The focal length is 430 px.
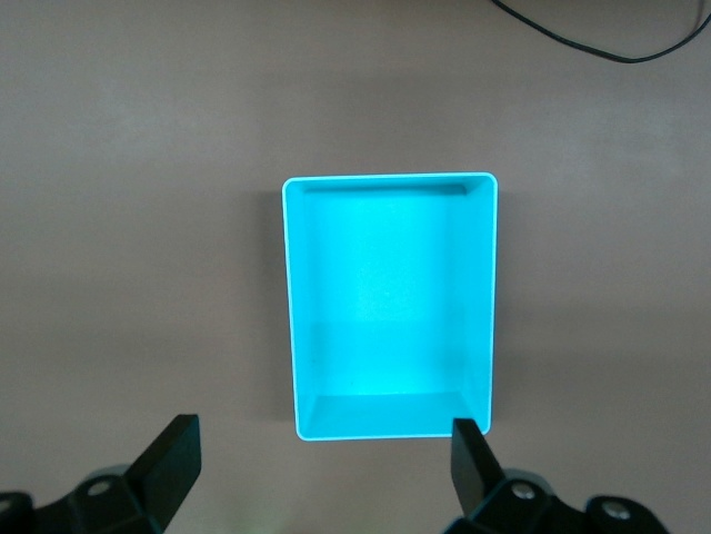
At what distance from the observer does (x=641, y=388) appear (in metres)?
0.628

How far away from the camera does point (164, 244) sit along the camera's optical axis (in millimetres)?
593

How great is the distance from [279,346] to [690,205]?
605 mm

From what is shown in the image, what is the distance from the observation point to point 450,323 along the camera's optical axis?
61.0 cm

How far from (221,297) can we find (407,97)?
37.1 cm

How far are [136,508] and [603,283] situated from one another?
25.26 inches

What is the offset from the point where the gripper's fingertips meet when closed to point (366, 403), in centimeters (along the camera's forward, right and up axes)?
(44.0, 2.2, -12.9)

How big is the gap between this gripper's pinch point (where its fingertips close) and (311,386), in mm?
428

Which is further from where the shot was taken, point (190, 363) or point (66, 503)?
point (190, 363)

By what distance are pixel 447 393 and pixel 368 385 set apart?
0.382 ft

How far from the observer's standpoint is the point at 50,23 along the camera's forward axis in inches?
21.53

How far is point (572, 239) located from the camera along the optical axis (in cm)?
59.3

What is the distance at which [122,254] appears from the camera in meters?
0.595

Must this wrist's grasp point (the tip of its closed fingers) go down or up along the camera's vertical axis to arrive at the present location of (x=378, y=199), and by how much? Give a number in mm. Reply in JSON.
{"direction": "up", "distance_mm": 153}

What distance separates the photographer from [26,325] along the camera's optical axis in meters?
0.610

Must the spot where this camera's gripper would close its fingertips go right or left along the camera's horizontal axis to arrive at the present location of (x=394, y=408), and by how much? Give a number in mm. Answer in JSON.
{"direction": "right", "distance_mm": 61}

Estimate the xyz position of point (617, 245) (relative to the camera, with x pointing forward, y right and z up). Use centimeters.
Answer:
(59.5, 36.1, 3.3)

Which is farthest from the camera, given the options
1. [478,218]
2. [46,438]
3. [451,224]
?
[46,438]

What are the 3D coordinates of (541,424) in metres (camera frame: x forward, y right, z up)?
(0.637, 0.273, -0.232)

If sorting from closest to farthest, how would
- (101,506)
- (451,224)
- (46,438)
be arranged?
(101,506), (451,224), (46,438)

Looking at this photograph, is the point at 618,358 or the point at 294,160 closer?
the point at 294,160

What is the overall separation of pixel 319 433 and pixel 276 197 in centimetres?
31.1

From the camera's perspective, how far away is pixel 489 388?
522 millimetres

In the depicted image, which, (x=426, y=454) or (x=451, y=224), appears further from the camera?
(x=426, y=454)

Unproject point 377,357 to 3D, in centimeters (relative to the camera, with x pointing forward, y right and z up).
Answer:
(61.8, 2.7, -12.8)

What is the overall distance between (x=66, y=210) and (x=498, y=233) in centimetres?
59.4

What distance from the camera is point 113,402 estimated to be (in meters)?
0.630
